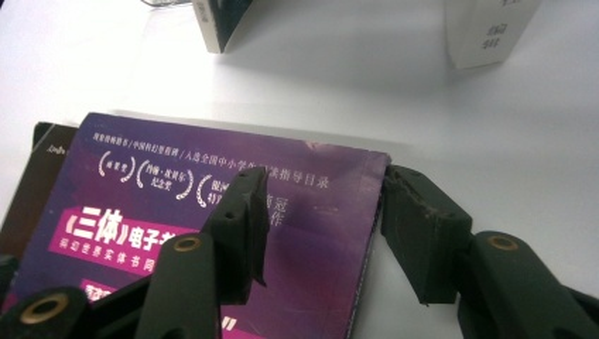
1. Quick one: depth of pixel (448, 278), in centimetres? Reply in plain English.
Pixel (448, 278) sits 6.9 centimetres from the camera.
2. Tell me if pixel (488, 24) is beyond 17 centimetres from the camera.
No
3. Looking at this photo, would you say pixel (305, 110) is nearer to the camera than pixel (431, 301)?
No
